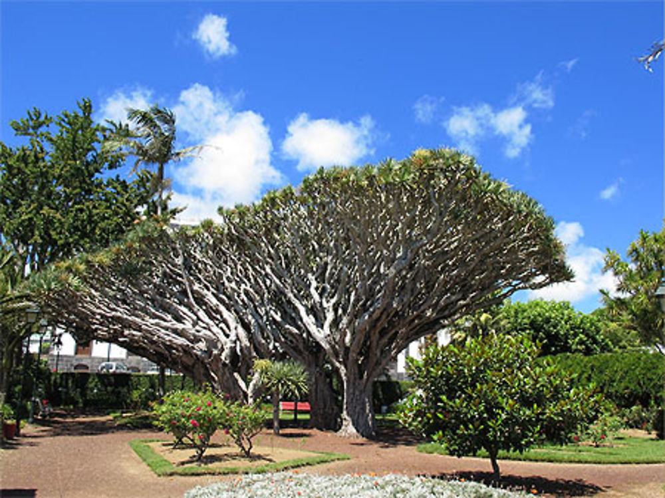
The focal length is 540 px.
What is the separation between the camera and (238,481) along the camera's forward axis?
9203 millimetres

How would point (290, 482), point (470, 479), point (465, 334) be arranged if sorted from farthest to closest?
point (465, 334)
point (470, 479)
point (290, 482)

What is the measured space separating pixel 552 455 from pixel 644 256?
6.98 metres

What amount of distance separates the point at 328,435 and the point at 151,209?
14819mm

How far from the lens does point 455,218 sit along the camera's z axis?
18.7 meters

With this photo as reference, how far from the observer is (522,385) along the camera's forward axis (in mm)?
9297

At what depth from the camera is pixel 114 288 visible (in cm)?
2403

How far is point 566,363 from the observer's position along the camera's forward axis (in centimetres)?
2780

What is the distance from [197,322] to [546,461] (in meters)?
14.9

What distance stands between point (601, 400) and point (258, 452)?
29.4ft

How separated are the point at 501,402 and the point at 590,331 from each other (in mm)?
34896

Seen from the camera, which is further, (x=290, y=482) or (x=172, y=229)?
(x=172, y=229)

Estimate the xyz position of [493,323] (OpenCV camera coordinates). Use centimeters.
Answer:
(1024, 473, 3450)

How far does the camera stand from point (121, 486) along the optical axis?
1026cm

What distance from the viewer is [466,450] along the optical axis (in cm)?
943

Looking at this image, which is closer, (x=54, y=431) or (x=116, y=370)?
(x=54, y=431)

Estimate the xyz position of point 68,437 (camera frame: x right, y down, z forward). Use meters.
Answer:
(-9.00, 6.43, 18.50)

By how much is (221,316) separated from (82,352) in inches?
1646

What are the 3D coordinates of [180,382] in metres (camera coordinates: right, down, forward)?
(-10.79, 9.49, 38.59)

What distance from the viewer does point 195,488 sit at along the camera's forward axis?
8.67m

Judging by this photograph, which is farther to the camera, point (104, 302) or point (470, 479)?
point (104, 302)

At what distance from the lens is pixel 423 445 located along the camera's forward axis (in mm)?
17750

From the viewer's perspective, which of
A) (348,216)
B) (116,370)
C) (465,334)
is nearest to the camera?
(348,216)
